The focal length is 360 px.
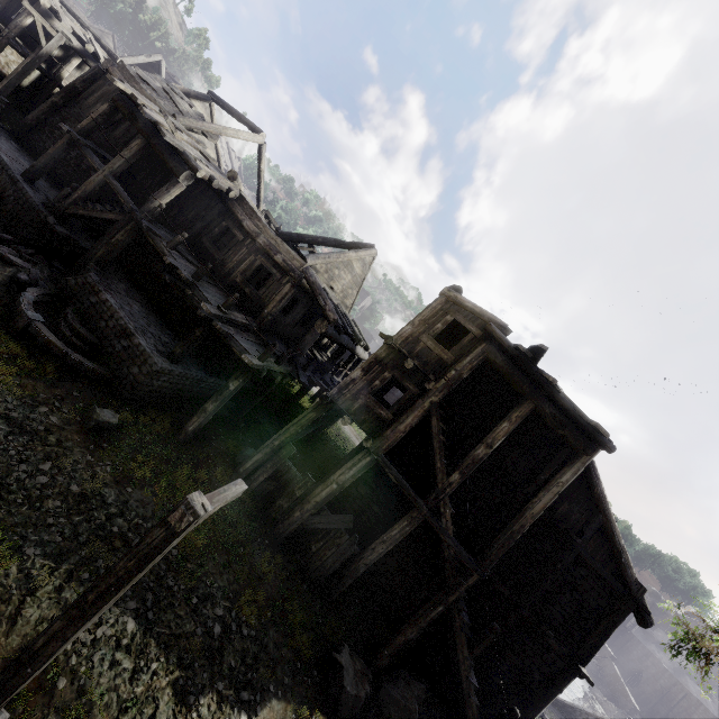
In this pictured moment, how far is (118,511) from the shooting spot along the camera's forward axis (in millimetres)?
8352

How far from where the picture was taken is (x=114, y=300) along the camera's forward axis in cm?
1163

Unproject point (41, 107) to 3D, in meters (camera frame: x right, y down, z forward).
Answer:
(-14.59, -11.55, 16.47)

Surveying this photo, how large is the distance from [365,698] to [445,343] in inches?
543

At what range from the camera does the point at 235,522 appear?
10.6 meters

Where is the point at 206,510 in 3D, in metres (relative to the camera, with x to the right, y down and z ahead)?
(-1.77, 1.74, 4.14)

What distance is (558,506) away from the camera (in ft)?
42.4

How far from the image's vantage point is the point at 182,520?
396 centimetres

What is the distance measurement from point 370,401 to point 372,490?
3.89m

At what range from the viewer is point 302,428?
12.1m

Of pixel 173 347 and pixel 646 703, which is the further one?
pixel 646 703

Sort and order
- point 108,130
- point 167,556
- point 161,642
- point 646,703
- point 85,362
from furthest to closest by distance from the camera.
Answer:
1. point 646,703
2. point 108,130
3. point 85,362
4. point 167,556
5. point 161,642

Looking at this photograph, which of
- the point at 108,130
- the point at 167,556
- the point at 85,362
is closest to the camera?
the point at 167,556

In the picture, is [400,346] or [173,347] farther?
[173,347]

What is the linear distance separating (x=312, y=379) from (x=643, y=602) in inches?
562

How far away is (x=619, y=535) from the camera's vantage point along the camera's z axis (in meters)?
12.5

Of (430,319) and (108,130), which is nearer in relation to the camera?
(430,319)

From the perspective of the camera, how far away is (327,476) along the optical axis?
13.8 m

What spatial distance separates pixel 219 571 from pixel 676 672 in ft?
336

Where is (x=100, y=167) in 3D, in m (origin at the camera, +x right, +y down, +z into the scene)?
(-9.47, -7.00, 13.14)

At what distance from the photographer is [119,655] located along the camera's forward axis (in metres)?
6.52

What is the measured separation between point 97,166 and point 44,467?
36.7 feet

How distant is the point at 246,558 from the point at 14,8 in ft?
96.1
